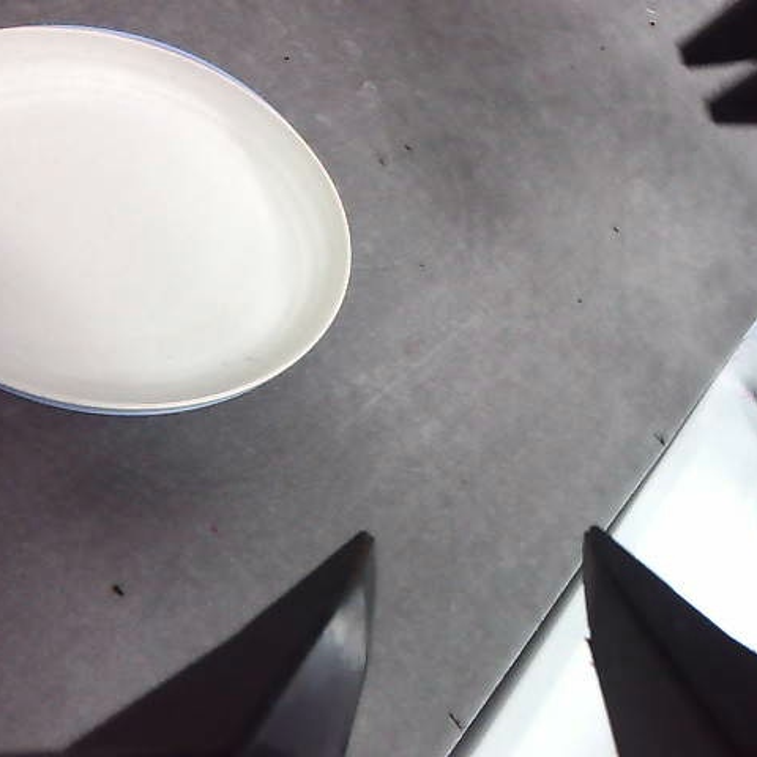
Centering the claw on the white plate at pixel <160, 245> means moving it 15.0 cm to the left and 1.3 cm up.
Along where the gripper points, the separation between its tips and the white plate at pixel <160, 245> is 22.9 cm.
